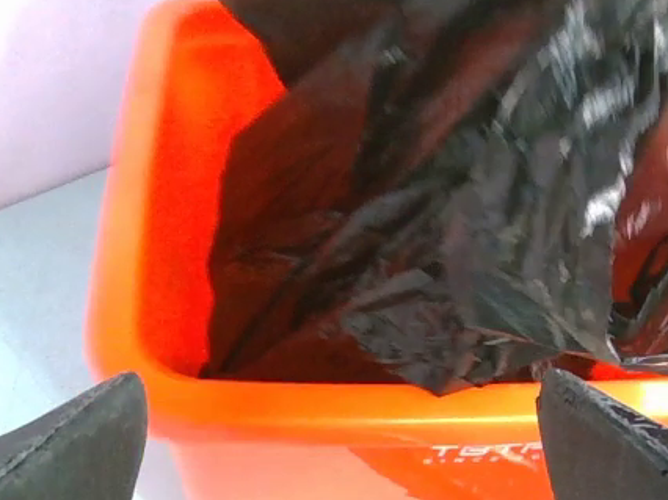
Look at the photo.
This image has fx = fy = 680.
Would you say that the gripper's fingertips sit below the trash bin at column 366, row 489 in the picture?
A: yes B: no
B
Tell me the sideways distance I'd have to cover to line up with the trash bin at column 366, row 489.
Right: 0.4 inches
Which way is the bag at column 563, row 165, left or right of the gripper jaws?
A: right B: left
A
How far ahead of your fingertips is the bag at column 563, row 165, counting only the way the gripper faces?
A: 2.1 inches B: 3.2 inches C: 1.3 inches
B
